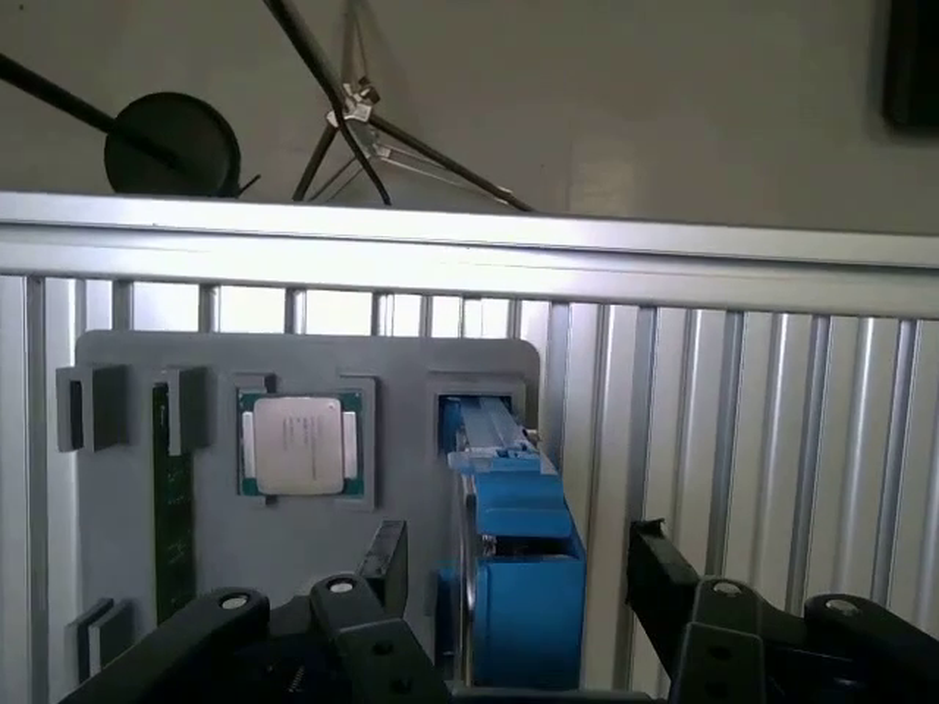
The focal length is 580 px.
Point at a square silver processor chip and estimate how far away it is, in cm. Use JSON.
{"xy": [298, 429], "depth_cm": 24.9}
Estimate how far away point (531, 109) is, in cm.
106.3
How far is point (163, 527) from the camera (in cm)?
24.2
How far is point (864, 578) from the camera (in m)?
0.28
